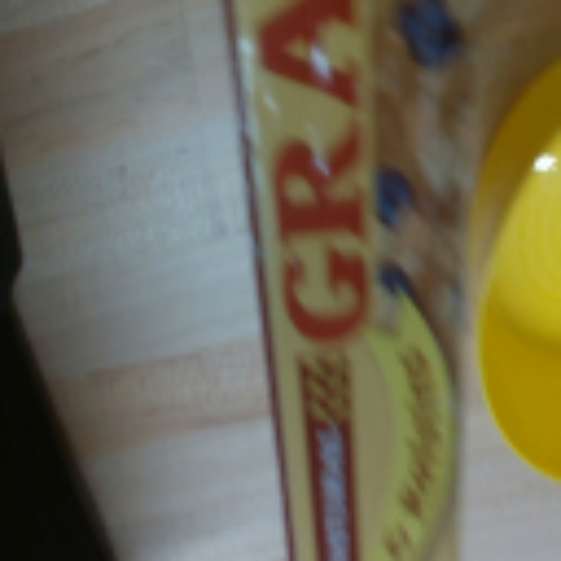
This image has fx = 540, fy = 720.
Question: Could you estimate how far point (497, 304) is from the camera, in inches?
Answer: 8.8 inches

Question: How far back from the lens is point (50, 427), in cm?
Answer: 24.0 centimeters

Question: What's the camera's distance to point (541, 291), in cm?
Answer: 22.5 centimeters

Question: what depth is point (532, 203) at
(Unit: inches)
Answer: 8.3 inches

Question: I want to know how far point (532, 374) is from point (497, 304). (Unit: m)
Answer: 0.026 meters

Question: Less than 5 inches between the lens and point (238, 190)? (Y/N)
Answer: N

